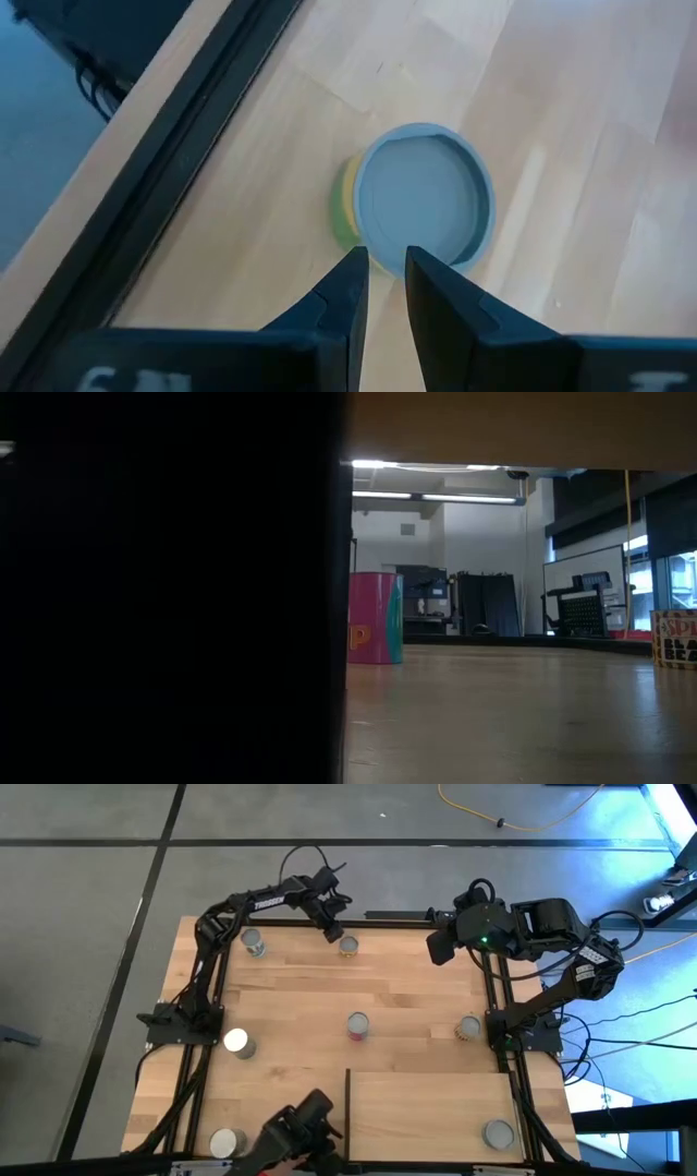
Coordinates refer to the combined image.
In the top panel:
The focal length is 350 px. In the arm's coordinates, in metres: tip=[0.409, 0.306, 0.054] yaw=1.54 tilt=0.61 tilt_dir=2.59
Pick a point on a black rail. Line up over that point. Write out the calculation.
Black rail: pixel (164, 143)
Spot straight below the gripper: (336, 261)
Error right in the picture ≈ -0.069 m
Error up in the picture ≈ 0.040 m
Picture right, in the arm's axes = (cos(yaw), sin(yaw)) = (cos(1.54), sin(1.54)) = (0.031, 1.000)
Picture up, in the arm's axes = (-sin(yaw), cos(yaw)) = (-1.000, 0.031)
Move = error right × picture right + error up × picture up = -0.069 × (0.031, 1.000) + 0.040 × (-1.000, 0.031) = (-0.042, -0.068) m
Goal = tip + move = (0.409, 0.306) + (-0.042, -0.068) = (0.367, 0.238) m
Distance to move = √((-0.042)² + (-0.068)²) = 0.080 m
Lined up before moving (within 0.02 m)? 0.080 ≥ 0.02, so no
